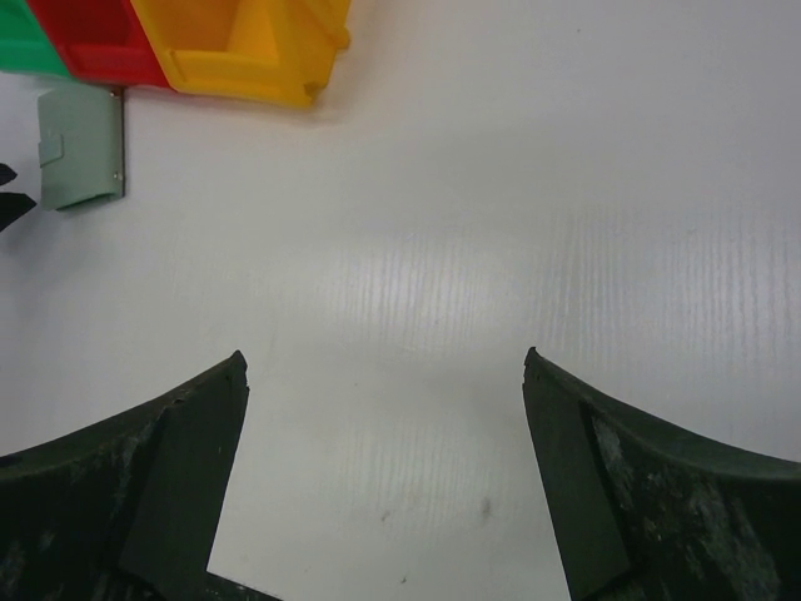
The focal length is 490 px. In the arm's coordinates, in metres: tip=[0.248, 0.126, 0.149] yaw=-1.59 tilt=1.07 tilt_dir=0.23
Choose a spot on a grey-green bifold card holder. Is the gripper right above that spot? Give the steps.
Grey-green bifold card holder: at (81, 159)
Spot straight below the gripper: (493, 369)
Gap right in the picture ≈ -0.332 m
Gap up in the picture ≈ 0.175 m
Picture right, in the arm's axes = (cos(yaw), sin(yaw)) = (cos(-1.59), sin(-1.59)) = (-0.019, -1.000)
Picture up, in the arm's axes = (-sin(yaw), cos(yaw)) = (1.000, -0.019)
Move = gap right × picture right + gap up × picture up = -0.332 × (-0.019, -1.000) + 0.175 × (1.000, -0.019) = (0.181, 0.329) m
Goal = tip + move = (0.248, 0.126) + (0.181, 0.329) = (0.429, 0.455) m
Length of the move = √(0.181² + 0.329²) = 0.376 m
Lined up (within 0.02 m)? 0.376 ≥ 0.02, so no
